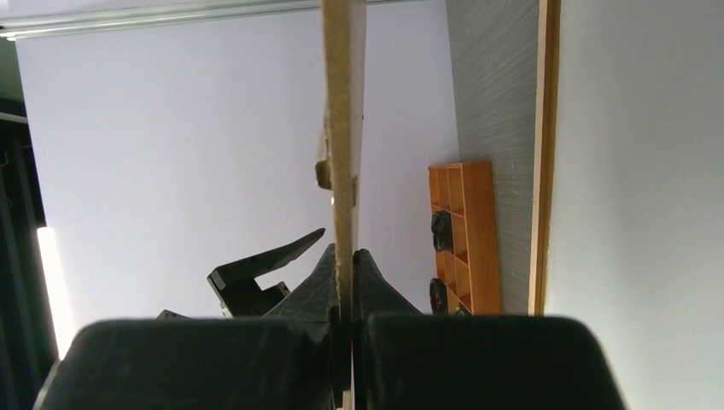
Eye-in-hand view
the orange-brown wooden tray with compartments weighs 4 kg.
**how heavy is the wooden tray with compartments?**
it weighs 4 kg.

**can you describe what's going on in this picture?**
two dark gripper fingers come up from the bottom of the frame, with a thin tan strip or panel edge running up between them. behind are pale white panels, a grey surface and an orange-brown wooden tray with compartments holding some dark items. a flat white surface with a wood-coloured edge fills the right side.

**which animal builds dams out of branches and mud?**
beavers build dams out of branches and mud.

**Pixel x=633, y=115 is it farther from camera than pixel x=226, y=211?**
No

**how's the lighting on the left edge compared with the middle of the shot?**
mostly darker, with one bright strip

**Which would the camera see as farther away: pixel x=26, y=208 or the board at x=343, y=154?**
Pixel x=26, y=208

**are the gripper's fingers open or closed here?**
nearly closed, around a thin piece

**Between pixel x=32, y=101 and pixel x=709, y=139, what's closest to the camera?**
Pixel x=709, y=139

